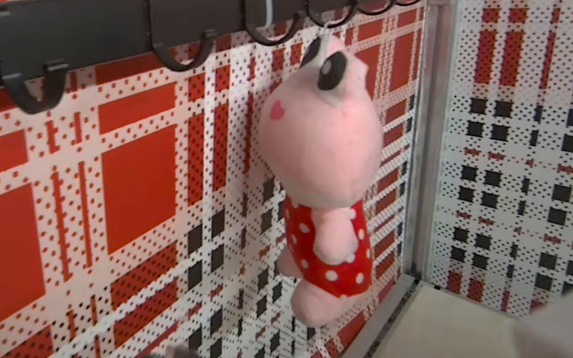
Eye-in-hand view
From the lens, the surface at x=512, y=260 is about 80.8 centimeters away.
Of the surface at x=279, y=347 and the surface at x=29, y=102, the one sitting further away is the surface at x=279, y=347.
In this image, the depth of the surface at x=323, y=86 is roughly 31.9 centimeters.
